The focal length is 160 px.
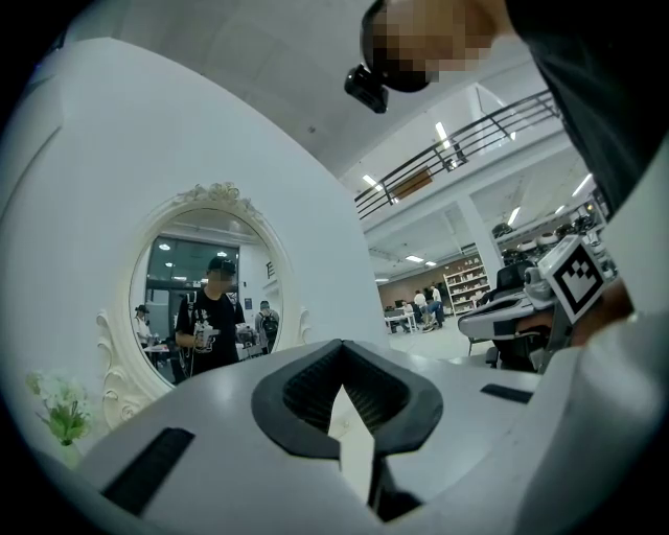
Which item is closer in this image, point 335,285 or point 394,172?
point 335,285

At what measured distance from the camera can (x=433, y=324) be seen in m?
4.666

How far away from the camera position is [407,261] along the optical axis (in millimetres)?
4588

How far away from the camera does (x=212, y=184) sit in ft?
1.306

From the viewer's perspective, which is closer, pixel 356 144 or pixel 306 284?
pixel 306 284

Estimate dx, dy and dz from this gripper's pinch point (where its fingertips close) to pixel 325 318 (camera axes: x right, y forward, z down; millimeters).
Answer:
(-54, 496, 149)

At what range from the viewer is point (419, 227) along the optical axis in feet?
9.473

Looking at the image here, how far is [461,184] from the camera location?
1911 millimetres

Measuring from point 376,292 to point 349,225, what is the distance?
47.4 centimetres

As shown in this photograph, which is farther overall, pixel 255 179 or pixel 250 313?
pixel 255 179

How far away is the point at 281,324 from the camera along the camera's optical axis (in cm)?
48.2

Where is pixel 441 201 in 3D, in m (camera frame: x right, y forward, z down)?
(1.702, 2.182, -1.081)

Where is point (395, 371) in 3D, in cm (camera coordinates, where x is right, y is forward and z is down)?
(2.8, 6.4, 4.9)

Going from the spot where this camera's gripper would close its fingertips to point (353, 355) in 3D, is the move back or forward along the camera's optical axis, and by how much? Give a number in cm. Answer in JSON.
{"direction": "back", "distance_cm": 2.2}

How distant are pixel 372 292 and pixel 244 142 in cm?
107.1

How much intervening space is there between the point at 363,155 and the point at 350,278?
182.65 inches

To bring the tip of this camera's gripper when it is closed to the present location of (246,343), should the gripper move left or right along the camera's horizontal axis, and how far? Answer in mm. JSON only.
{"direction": "left", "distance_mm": 274}

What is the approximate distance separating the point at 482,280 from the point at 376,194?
5.148 metres

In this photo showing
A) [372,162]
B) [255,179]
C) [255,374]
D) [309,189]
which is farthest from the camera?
[372,162]

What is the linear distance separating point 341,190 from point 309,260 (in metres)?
0.752

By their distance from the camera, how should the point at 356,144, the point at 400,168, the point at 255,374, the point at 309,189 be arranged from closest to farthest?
the point at 255,374
the point at 309,189
the point at 400,168
the point at 356,144

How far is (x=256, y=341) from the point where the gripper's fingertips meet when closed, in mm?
436

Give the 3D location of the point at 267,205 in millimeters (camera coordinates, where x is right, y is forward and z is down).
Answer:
(-274, 562, -243)

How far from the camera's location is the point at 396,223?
2818mm

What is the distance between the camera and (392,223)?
113.26 inches

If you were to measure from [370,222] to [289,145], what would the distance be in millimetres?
2519

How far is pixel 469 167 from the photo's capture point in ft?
5.770
